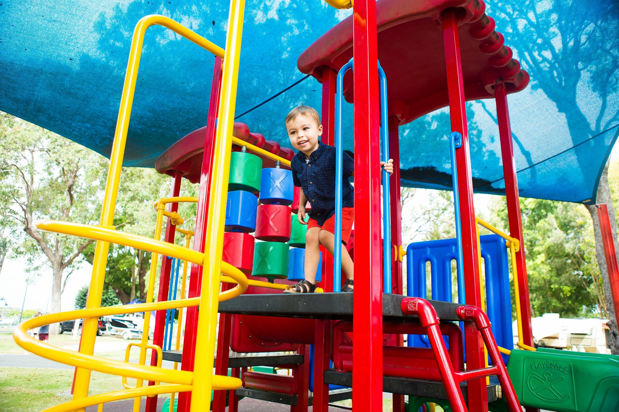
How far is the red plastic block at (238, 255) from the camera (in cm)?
361.9
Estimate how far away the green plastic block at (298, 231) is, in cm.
435.9
